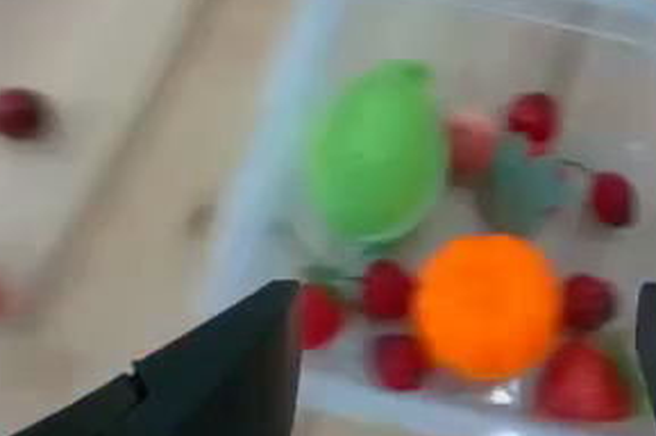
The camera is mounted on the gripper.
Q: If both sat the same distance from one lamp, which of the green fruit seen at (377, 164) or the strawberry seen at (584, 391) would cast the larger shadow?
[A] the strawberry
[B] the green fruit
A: B
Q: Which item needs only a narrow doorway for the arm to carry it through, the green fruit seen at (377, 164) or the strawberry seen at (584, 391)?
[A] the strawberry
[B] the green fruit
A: A
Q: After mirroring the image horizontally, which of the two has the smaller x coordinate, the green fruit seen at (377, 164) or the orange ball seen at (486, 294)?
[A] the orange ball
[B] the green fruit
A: A
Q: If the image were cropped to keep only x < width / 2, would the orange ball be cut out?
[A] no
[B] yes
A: B
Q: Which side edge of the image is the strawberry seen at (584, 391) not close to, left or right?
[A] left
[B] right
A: A
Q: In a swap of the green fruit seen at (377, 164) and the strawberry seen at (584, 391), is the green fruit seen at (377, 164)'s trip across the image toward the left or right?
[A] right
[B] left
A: A
